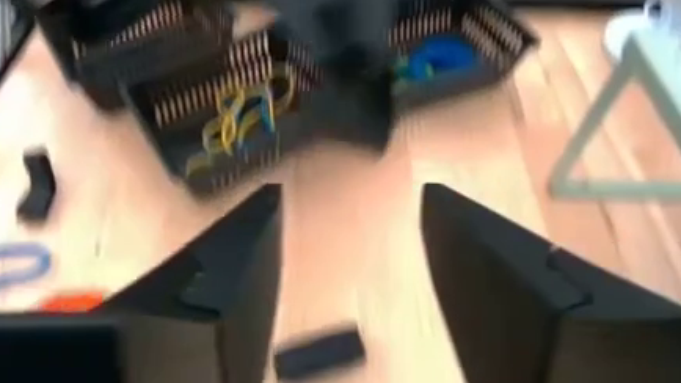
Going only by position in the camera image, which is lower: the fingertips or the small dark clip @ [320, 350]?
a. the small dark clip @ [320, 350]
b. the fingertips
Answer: a
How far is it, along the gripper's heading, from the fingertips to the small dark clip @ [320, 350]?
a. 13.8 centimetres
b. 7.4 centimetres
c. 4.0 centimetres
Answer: a
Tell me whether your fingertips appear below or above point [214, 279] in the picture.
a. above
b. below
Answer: a
